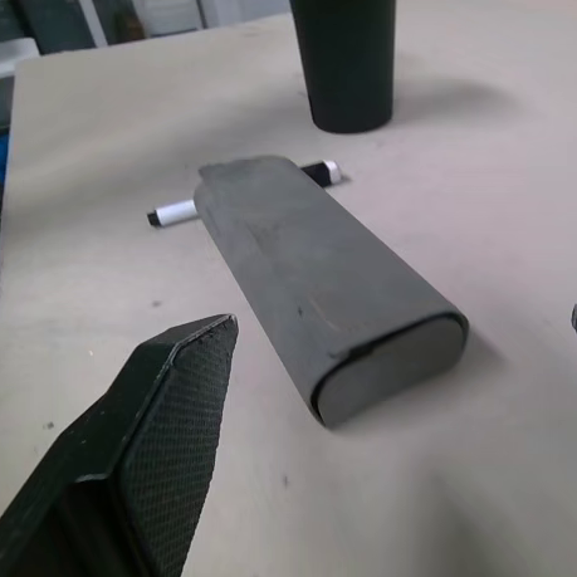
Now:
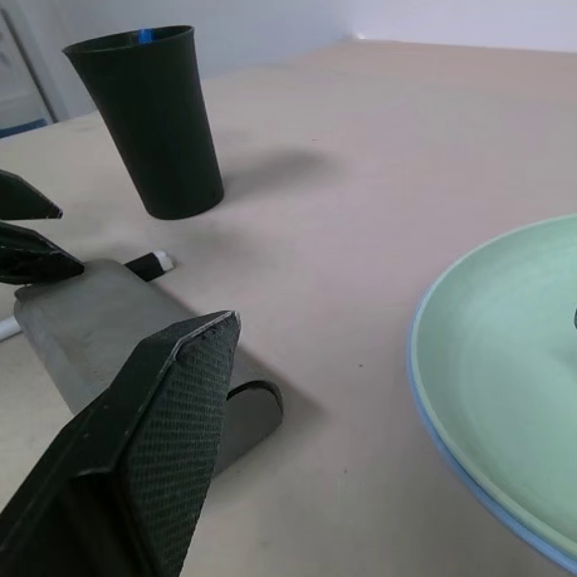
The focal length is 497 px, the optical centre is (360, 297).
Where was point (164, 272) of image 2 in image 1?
[332, 183]
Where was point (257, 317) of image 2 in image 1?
[429, 246]
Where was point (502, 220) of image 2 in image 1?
out of view
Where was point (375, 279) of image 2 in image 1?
[563, 231]
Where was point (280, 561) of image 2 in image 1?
[455, 502]
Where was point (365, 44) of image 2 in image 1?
out of view
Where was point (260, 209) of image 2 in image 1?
[432, 137]
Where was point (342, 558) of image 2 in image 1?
[525, 518]
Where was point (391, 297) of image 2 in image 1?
out of view
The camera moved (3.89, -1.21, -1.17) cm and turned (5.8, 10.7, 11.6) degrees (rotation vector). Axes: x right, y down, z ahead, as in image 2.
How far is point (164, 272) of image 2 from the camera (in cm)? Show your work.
In image 1: (332, 183)
Lens distortion: small
Without the rotation = (332, 183) rotated by (-5.8, -10.7, -11.6) degrees = (221, 249)
Shift in x = 221 - 164 = 57 px
Pixels from centre = 221 - 360 = -139 px
Depth = (focal length · move right - pixels from centre · move ahead) / shift = (497 · 3.89 - (-139) · (-1.17)) / 57 = (1933.33 - 162.63) / 57 = 1770.7 / 57 = 31.1 cm
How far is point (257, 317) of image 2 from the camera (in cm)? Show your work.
In image 1: (429, 246)
Lens distortion: small
Without the rotation = (429, 246) rotated by (-5.8, -10.7, -11.6) degrees = (330, 293)
Shift in x = 330 - 257 = 73 px
Pixels from centre = 330 - 360 = -30 px
Depth = (focal length · move right - pixels from centre · move ahead) / shift = (497 · 3.89 - (-30) · (-1.17)) / 73 = (1933.33 - 35.1) / 73 = 1898.23 / 73 = 26.0 cm
